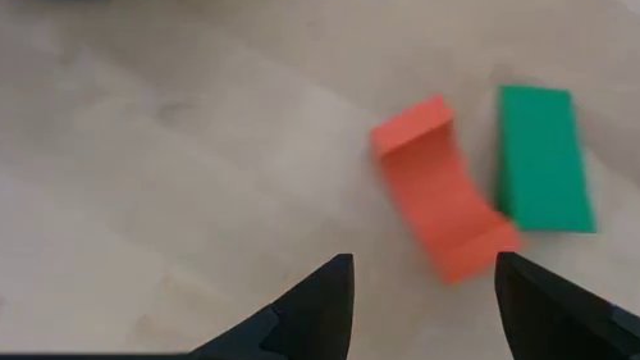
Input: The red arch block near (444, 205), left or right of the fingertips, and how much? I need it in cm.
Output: Right 1.1 cm.
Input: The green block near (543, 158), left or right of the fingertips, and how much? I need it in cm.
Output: Right 4.9 cm.
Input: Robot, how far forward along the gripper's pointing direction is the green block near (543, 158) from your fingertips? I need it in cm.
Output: 5.4 cm.
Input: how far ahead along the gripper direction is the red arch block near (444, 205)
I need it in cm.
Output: 3.8 cm.
